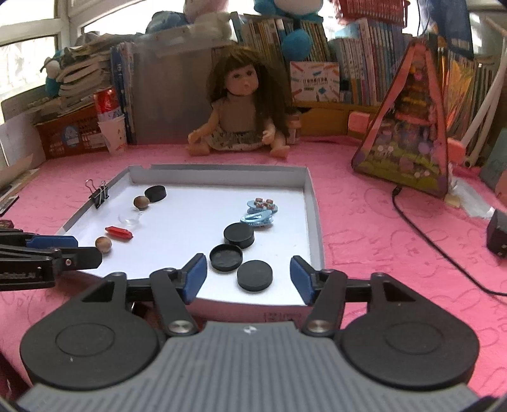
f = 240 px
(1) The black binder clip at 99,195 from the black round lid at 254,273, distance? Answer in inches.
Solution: 10.0 inches.
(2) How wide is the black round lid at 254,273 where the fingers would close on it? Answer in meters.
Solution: 0.032 meters.
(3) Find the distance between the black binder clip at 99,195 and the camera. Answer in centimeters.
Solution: 29.8 centimeters.
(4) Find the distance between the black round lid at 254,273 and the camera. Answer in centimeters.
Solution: 21.1 centimeters.
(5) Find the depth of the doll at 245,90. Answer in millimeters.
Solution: 435 millimeters.
